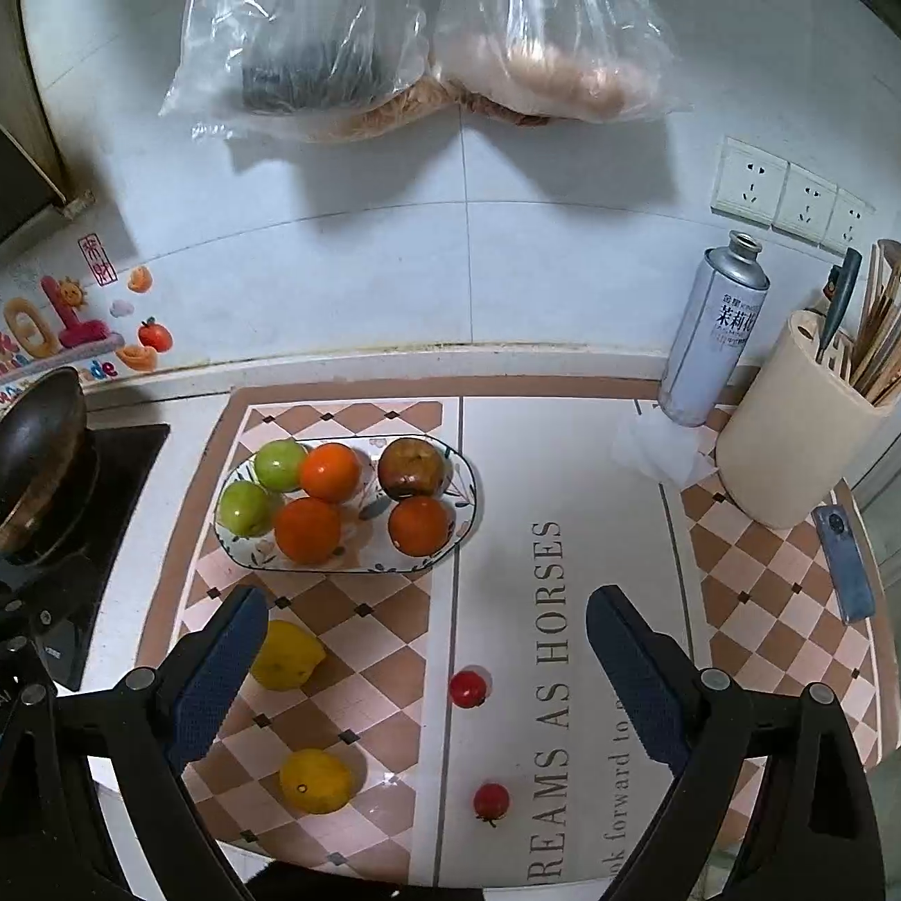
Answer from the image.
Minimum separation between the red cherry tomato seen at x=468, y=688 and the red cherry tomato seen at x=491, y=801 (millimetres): 69
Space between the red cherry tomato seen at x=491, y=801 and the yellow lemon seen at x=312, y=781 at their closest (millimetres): 92
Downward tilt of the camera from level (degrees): 52
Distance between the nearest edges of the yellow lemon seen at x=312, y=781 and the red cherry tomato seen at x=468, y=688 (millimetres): 100
